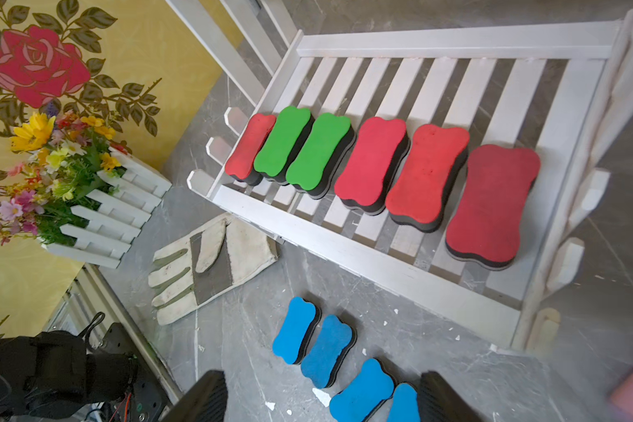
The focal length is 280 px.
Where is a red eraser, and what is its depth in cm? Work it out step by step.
Position in the image: (482, 234)
Endpoints: (477, 261), (506, 148)
Size in pixels = √((506 − 477)² + (261 − 148)²) = 117 px
Real size ≈ 7.1 cm
Distance from the camera = focal length × real size ÷ size in pixels = 280 × 7.1 ÷ 117 = 17.0 cm
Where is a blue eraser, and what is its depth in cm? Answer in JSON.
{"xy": [356, 403], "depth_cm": 28.6}
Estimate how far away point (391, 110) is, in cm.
25.0
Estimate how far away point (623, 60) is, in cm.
17.1
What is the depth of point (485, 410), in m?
0.255
